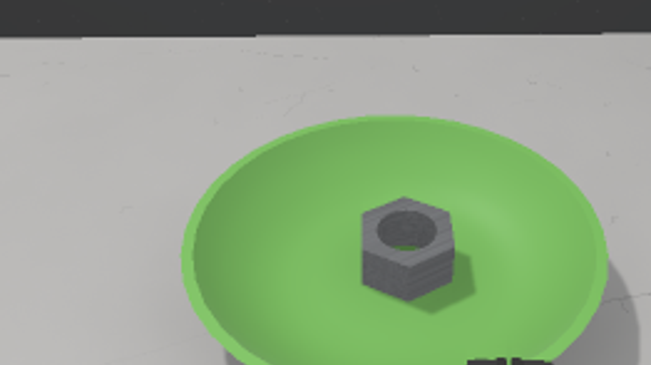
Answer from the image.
Camera distance of the nut at (406, 229)? Answer in a sentence.
Along the camera's viewing axis, the nut at (406, 229) is 0.231 meters out.

Work out which of the spot at (53, 189) and the bowl at (361, 336) is closer to the camera. Answer in a sentence.
Looking at the spot at (53, 189) and the bowl at (361, 336), what sits nearer the lens is the bowl at (361, 336).

Checking: how far is the spot at (88, 147) from my camera right now? Answer in a sentence.
In camera coordinates, the spot at (88, 147) has a depth of 0.288 meters.

quick check: the spot at (493, 214) or the spot at (264, 137) closer to cam? Answer in a sentence.
In the depth comparison of the spot at (493, 214) and the spot at (264, 137), the closer one is the spot at (493, 214).

